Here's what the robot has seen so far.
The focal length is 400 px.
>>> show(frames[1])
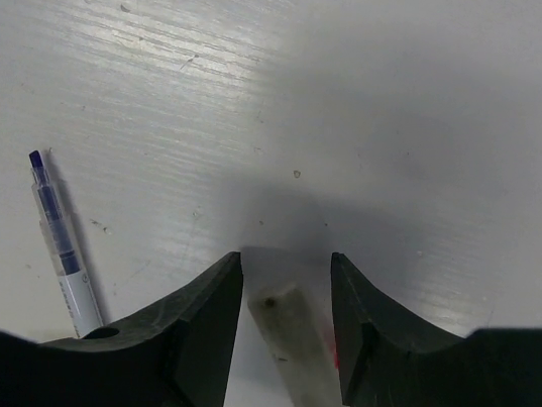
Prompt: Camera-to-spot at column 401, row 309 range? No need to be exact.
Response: Roughly 89 mm from the viewpoint.

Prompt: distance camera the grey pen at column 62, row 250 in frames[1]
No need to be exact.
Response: That's 151 mm.

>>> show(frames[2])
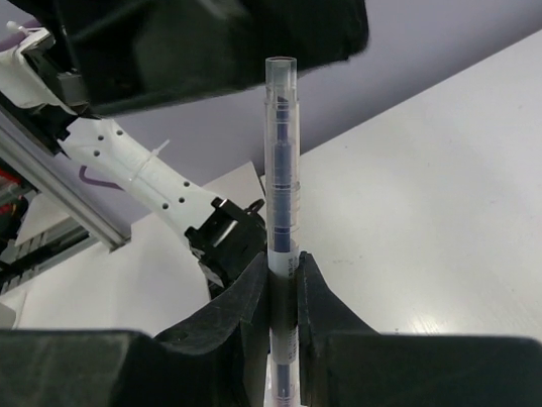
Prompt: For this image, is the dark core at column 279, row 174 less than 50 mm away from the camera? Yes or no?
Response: no

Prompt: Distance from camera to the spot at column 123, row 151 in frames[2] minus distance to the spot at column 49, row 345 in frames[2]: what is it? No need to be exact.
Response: by 439 mm

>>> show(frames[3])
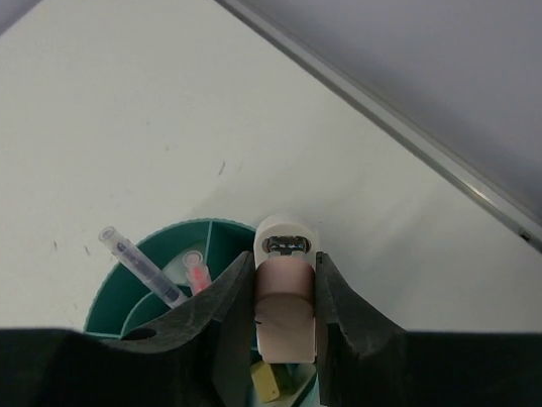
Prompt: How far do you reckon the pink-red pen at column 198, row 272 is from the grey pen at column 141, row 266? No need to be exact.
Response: roughly 36 mm

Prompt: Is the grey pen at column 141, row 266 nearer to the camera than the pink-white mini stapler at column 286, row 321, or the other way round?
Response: Going with the pink-white mini stapler.

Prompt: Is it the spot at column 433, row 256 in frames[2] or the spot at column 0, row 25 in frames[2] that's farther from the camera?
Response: the spot at column 0, row 25 in frames[2]

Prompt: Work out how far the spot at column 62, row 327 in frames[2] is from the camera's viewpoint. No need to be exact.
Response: Estimated at 687 mm.

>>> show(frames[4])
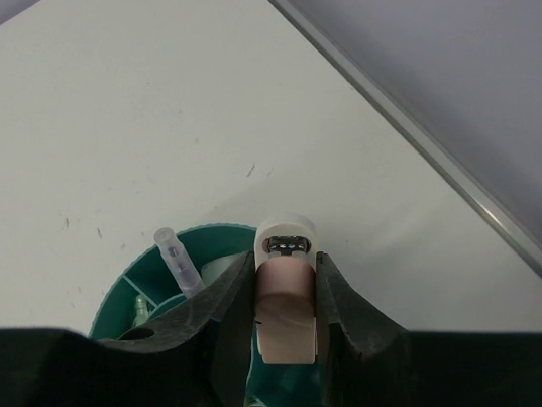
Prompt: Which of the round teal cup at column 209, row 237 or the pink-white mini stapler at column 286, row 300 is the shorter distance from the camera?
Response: It looks like the pink-white mini stapler is nearer.

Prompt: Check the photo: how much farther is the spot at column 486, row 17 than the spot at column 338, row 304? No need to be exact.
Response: 149 mm.

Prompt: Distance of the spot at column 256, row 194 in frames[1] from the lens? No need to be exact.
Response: Around 145 mm.

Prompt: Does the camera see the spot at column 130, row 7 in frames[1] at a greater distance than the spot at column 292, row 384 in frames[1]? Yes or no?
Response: no

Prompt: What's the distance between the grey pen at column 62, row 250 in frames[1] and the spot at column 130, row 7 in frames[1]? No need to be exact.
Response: Approximately 89 mm.

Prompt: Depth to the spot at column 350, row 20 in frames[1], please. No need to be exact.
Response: Depth: 128 mm.

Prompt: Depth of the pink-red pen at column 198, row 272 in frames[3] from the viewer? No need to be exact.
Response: Depth: 171 mm.

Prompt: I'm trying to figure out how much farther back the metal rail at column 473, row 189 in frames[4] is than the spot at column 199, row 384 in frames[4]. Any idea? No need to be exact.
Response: It's 254 mm deeper.

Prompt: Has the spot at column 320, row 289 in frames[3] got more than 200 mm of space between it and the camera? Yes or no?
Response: no

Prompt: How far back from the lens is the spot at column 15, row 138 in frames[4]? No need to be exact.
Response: About 430 mm from the camera.

